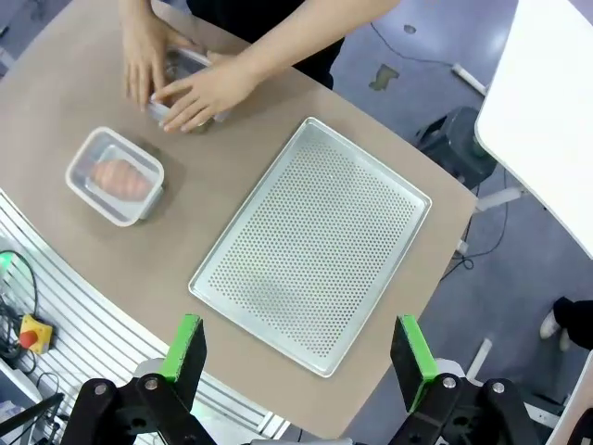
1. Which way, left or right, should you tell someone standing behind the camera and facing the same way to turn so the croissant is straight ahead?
Left
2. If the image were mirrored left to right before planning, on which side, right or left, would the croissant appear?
Right
